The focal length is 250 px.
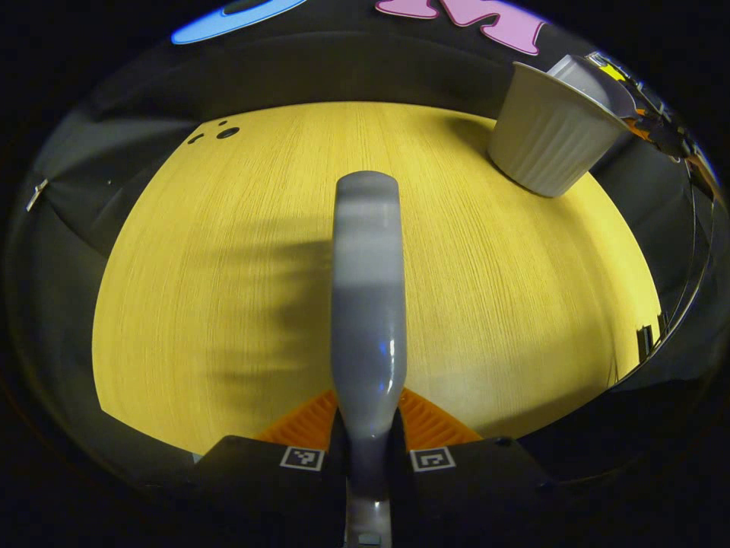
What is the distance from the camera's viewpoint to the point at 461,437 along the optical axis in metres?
0.071

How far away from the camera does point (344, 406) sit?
9.1 cm

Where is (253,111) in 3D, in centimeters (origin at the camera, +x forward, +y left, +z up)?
(35.1, 22.8, 37.6)

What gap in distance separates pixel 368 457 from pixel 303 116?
489 millimetres

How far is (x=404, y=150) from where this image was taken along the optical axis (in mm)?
293

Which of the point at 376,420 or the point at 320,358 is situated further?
the point at 320,358

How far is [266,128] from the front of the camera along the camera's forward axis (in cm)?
31.4

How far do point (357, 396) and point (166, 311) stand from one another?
21.9 cm

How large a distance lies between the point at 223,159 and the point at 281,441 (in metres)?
0.378

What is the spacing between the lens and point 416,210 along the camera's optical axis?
0.797 feet

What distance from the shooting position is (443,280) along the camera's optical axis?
0.686 feet

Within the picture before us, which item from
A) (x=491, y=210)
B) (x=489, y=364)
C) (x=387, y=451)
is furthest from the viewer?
(x=491, y=210)

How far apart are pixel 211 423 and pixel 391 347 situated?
0.583 ft

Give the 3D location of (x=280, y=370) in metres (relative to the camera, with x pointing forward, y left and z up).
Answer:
(0.170, 0.067, -0.086)

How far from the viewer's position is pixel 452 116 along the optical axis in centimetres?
37.0

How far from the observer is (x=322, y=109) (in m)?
0.346

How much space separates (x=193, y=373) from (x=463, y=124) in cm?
58.2

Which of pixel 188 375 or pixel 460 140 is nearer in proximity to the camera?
pixel 188 375

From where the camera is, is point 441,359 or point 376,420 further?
point 441,359

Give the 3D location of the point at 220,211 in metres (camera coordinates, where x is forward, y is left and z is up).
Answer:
(0.234, 0.164, 0.081)

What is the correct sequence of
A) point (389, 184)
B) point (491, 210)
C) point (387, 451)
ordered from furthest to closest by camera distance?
point (491, 210) > point (389, 184) > point (387, 451)

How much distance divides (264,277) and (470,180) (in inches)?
10.86

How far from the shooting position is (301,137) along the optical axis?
0.980 ft
